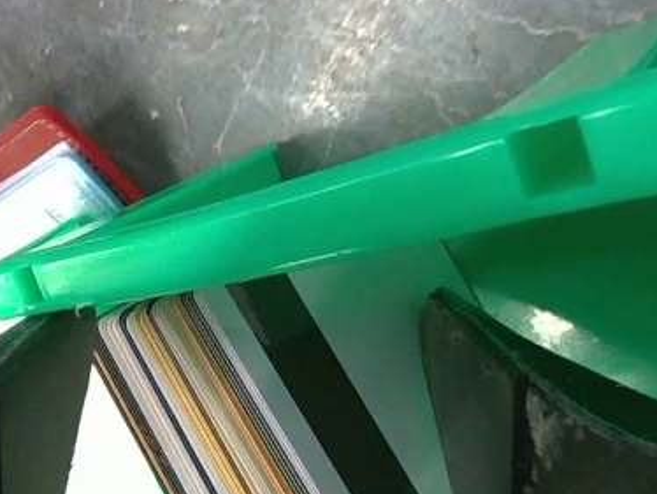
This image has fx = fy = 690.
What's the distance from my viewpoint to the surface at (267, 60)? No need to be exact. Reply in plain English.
The z-distance from the camera to the surface at (267, 60) is 17 centimeters.
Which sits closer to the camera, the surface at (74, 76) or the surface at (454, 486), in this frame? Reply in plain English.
Comparing the surface at (74, 76) with the surface at (454, 486), the nearer to the camera is the surface at (454, 486).
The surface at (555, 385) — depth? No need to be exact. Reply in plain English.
The estimated depth of the surface at (555, 385) from the camera is 9 centimeters.
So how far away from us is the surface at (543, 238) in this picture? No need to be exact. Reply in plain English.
The z-distance from the camera to the surface at (543, 238) is 14 centimeters.
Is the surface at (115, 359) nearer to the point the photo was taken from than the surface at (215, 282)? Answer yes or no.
no
